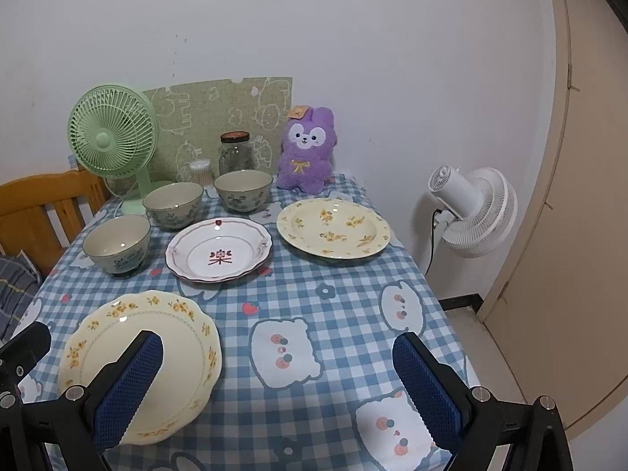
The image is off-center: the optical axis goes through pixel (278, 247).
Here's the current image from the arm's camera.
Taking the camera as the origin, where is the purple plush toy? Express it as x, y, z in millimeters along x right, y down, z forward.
(79, -279, 618)
